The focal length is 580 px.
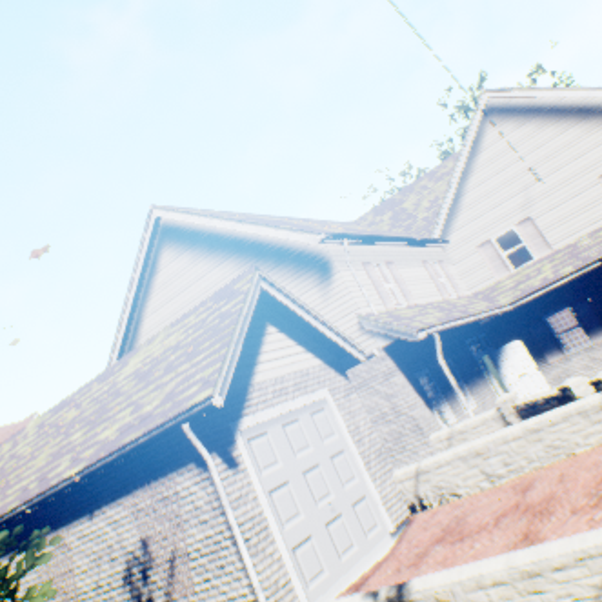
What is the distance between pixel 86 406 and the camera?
1424 centimetres

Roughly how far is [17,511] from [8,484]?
88.0 inches

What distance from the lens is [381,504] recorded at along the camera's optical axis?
13.1 meters

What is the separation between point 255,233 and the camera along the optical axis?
18440 millimetres

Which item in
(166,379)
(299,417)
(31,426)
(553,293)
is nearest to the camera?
(166,379)

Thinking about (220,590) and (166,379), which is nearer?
(220,590)

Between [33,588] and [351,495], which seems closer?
[33,588]

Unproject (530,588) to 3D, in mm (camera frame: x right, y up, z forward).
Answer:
(2509, -3153, 7615)

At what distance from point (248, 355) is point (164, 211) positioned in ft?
31.6

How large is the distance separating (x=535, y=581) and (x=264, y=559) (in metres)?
4.05

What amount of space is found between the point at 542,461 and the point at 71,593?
31.3 ft

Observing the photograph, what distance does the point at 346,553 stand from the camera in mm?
11585

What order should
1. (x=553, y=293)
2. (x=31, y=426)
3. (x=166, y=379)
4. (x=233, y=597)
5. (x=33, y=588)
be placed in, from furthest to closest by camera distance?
(x=553, y=293) → (x=31, y=426) → (x=166, y=379) → (x=233, y=597) → (x=33, y=588)

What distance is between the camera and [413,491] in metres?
13.7

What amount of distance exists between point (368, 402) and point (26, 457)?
9090mm

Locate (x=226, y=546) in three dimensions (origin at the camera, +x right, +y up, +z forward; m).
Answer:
(-1.28, -3.85, 10.03)

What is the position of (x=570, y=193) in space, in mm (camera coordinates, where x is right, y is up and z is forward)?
(9982, 4226, 23044)

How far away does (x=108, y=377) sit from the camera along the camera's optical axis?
578 inches

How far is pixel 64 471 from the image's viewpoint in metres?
12.1

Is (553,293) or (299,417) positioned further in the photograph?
(553,293)

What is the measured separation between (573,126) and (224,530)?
65.6 feet

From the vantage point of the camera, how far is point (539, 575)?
24.8 feet

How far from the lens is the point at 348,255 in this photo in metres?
17.5
